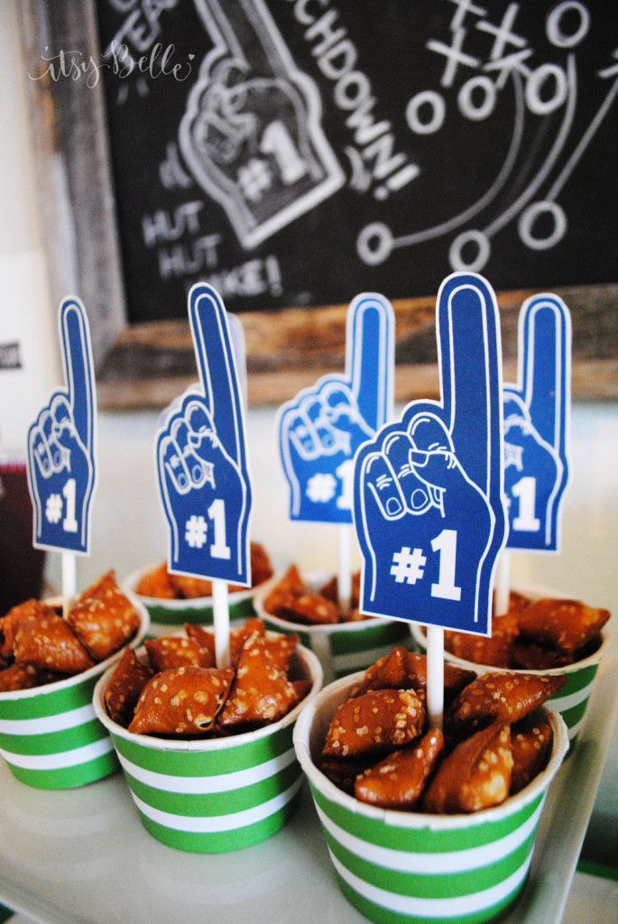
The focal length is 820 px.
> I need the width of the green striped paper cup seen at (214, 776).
7.8 centimetres
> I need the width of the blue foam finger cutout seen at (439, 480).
4.9 centimetres
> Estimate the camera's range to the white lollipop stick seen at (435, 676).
28.6 centimetres
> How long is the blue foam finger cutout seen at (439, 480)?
11.6 centimetres
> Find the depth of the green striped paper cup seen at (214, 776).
29.0 centimetres
